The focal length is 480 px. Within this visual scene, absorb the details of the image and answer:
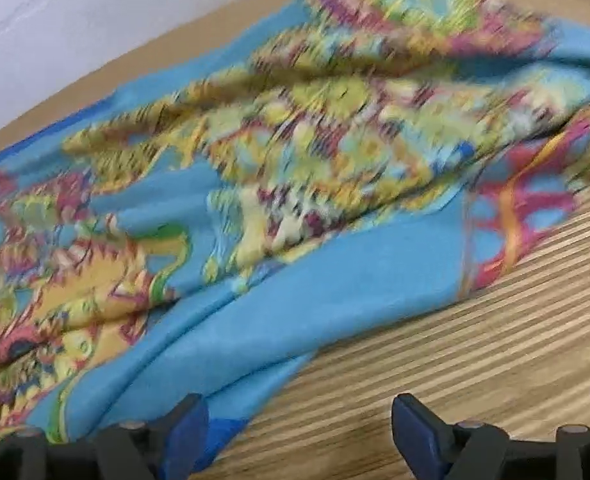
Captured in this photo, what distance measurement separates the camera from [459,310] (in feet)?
0.693

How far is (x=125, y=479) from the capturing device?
72 mm

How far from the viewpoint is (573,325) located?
0.186m

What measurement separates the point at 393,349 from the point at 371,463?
55 mm

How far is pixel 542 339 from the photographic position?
18.6 centimetres

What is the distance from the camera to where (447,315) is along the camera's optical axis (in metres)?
0.211

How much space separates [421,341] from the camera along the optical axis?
0.205 m

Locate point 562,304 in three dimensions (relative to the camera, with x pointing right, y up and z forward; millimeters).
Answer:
(125, -25, 196)

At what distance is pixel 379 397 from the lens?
0.191 metres

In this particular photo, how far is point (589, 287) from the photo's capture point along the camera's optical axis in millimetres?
198

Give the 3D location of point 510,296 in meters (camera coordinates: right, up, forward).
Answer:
(0.102, -0.023, 0.208)

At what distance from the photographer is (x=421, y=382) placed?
190mm

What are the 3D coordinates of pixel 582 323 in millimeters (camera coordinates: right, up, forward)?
(131, -32, 186)
